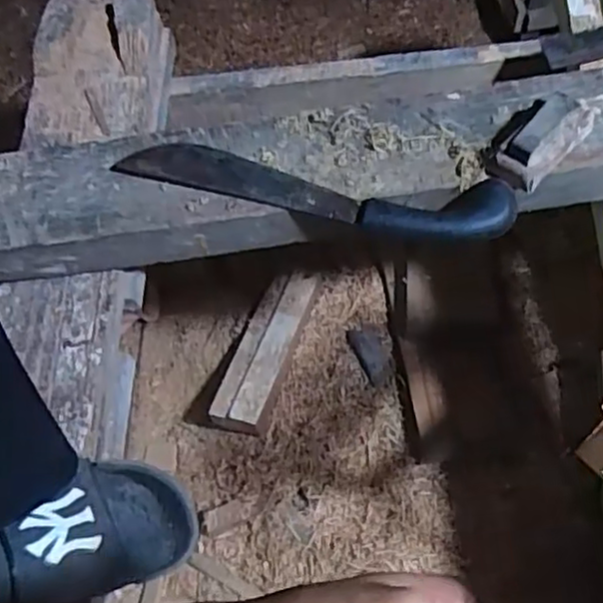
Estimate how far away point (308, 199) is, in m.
0.608
